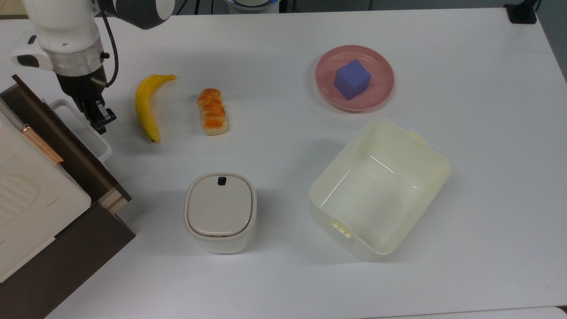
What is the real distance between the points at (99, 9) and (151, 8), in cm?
9.3
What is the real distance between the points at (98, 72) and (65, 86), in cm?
5.7
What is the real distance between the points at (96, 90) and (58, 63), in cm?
7.9
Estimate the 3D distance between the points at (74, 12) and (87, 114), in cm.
22.4
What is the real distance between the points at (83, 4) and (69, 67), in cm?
10.3
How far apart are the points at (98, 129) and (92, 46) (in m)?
0.209
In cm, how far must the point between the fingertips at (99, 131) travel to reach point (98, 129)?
2.7
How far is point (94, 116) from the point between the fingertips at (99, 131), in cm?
6.4
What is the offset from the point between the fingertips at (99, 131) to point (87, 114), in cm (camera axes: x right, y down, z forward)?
0.9, -2.6, -7.0
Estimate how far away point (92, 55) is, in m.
0.610
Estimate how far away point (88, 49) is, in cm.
59.8
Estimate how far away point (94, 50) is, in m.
0.608
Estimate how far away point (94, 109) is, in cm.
69.4
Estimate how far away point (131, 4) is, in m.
0.574
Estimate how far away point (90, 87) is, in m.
0.654
